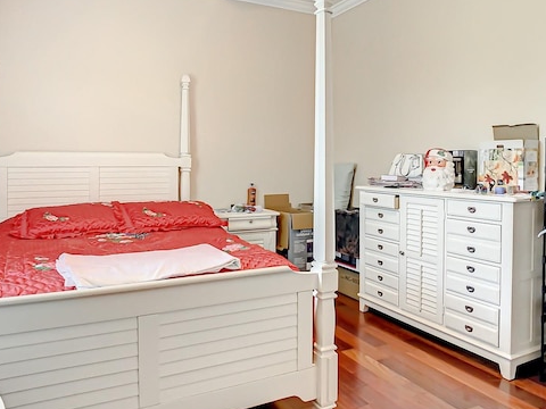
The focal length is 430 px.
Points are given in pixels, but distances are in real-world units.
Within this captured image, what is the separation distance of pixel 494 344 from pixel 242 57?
303 centimetres

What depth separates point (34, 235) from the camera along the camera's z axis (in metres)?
2.59

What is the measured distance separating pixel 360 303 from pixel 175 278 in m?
2.24

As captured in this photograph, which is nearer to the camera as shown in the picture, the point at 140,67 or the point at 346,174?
the point at 140,67

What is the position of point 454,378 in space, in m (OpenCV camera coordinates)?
(0.99, 0.96, 2.46)

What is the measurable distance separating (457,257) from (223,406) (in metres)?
1.73

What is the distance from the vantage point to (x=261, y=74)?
4090 millimetres

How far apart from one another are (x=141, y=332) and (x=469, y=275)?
1.98 m

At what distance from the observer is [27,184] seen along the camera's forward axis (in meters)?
3.09

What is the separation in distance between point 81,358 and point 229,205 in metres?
2.56

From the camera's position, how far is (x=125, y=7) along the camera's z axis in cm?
343

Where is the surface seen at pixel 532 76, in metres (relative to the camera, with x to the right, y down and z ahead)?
(1.59, -0.79, 2.69)

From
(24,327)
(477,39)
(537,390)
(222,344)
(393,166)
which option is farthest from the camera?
(393,166)

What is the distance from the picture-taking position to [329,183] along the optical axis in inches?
74.4

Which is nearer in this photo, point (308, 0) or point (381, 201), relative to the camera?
point (381, 201)

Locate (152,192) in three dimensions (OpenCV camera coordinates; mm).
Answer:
(-1013, -102, 3542)

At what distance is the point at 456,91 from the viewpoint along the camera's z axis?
3174 millimetres

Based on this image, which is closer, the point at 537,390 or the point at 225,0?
the point at 537,390

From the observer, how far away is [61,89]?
10.6 feet

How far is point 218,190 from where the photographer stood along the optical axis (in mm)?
3923

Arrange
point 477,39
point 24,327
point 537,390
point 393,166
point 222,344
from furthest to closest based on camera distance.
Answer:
point 393,166 > point 477,39 > point 537,390 > point 222,344 > point 24,327

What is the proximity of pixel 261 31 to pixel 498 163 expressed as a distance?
96.1 inches

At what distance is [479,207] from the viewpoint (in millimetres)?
2564
